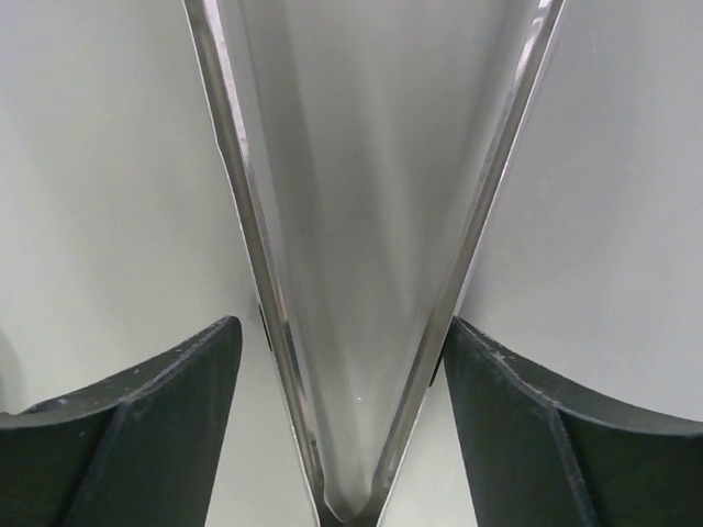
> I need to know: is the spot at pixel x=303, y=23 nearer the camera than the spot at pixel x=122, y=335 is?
yes
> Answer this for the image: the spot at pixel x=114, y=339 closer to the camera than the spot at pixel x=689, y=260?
no
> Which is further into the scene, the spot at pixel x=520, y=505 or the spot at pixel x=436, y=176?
spot at pixel x=436, y=176
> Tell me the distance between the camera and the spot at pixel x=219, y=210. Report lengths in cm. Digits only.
14.7
